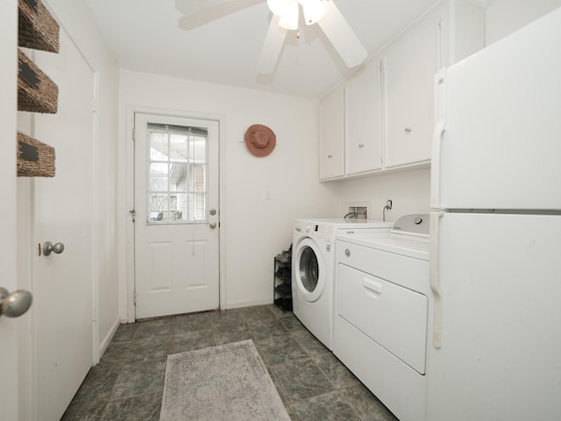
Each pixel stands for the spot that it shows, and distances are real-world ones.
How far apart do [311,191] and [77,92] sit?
2185mm

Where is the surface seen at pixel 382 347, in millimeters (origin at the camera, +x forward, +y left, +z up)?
(1263, -547, -749)

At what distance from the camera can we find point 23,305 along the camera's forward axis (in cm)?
37

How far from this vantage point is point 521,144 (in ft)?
2.50

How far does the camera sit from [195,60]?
193 centimetres

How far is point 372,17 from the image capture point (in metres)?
1.55

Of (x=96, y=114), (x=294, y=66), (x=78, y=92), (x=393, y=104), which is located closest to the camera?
(x=78, y=92)

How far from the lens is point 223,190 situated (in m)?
2.30

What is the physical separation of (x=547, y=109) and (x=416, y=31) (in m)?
1.26

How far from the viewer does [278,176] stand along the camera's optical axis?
256cm

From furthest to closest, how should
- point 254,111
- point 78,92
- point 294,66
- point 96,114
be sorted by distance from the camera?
point 254,111 > point 294,66 > point 96,114 > point 78,92

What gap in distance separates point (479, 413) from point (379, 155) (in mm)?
1557

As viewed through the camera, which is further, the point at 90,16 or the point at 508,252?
the point at 90,16

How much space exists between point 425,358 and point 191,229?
201cm

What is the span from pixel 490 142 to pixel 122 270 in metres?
2.61

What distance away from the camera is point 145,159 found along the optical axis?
6.80ft

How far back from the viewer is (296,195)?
104 inches

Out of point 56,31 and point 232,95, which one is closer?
point 56,31

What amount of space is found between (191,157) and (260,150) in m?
0.71

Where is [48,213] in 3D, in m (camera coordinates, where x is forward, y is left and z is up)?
(0.96, 1.06, -0.01)

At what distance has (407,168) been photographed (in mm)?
1779

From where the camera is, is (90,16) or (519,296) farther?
(90,16)

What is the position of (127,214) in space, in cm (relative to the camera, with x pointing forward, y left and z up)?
(201, 143, -4)
